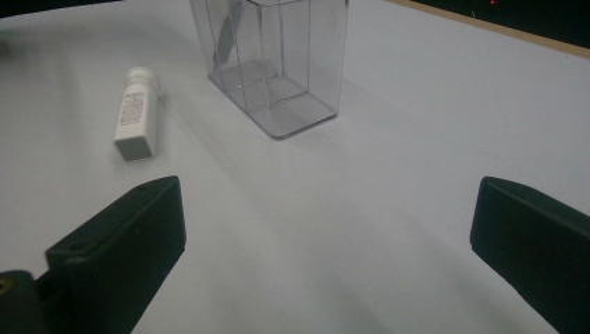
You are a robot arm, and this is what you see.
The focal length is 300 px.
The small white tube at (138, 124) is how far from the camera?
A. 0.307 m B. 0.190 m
B.
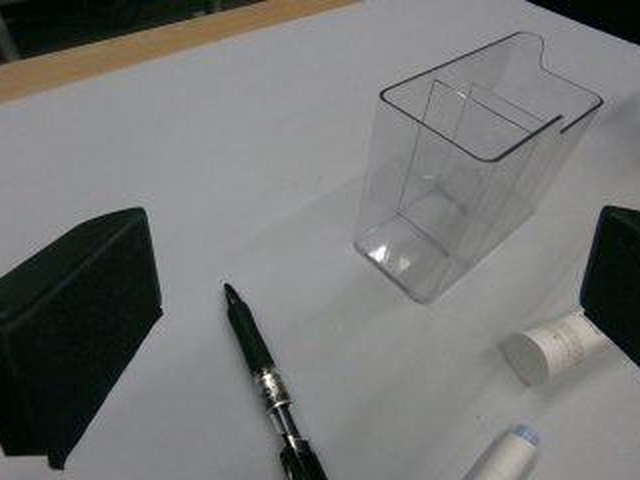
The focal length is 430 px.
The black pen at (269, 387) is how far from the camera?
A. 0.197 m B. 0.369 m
A.
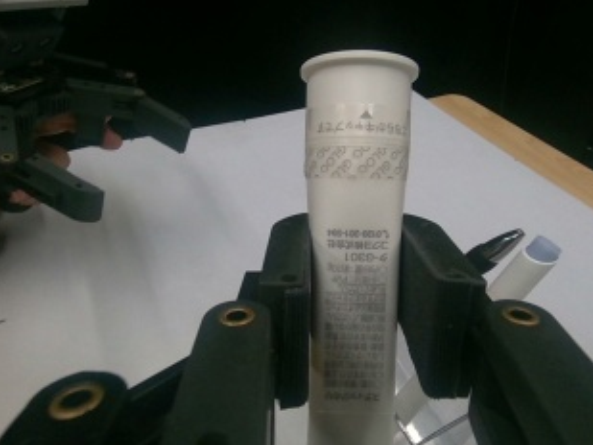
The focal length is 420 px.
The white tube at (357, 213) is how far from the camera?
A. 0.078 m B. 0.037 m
A.
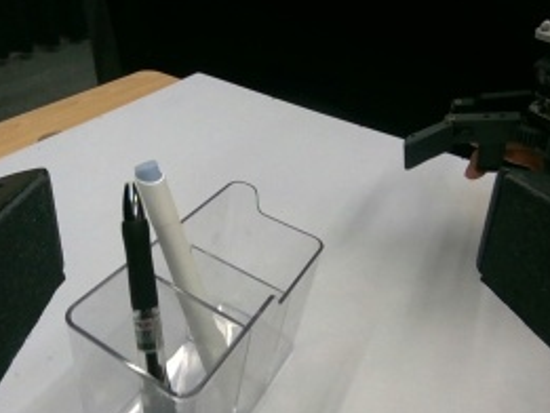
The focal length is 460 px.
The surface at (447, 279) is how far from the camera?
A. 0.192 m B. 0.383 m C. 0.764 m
B.
